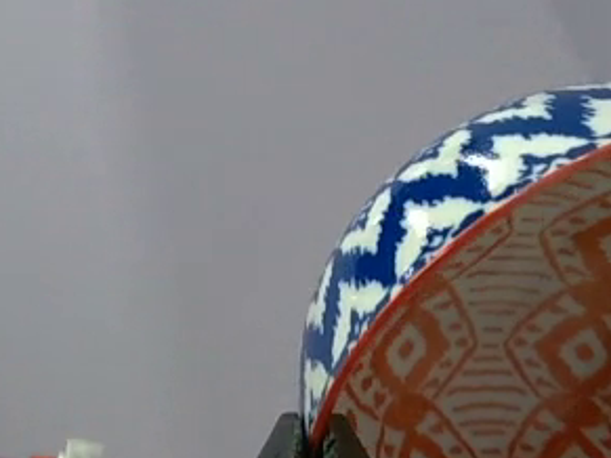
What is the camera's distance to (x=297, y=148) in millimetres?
870

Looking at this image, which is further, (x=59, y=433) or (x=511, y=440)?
(x=59, y=433)

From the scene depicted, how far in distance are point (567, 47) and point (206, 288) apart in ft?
1.632

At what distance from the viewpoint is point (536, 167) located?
0.127 metres

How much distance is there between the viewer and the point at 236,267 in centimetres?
85.8

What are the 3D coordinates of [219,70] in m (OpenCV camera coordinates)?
(-0.085, -0.155, 0.839)

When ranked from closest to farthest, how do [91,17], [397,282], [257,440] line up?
[397,282], [91,17], [257,440]

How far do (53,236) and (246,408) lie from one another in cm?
26.6

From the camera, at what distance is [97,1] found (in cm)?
79.8

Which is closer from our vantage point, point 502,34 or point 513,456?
point 513,456

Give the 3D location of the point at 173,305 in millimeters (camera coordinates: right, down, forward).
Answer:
(-134, 79, 839)

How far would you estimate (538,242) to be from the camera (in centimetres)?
18.5

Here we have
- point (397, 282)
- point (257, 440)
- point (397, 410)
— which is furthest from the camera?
point (257, 440)

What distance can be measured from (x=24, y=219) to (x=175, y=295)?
0.531 feet

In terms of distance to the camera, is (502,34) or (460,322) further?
(502,34)

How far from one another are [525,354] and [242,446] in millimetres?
720

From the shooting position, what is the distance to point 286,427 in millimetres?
132

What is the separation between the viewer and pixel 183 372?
84.8 cm

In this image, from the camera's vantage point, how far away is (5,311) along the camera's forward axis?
78.9 centimetres

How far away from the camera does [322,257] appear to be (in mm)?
886

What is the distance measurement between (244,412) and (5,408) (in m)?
0.240

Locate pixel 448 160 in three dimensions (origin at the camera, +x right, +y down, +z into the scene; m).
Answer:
(0.024, -0.011, 0.141)

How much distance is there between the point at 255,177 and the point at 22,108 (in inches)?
9.11
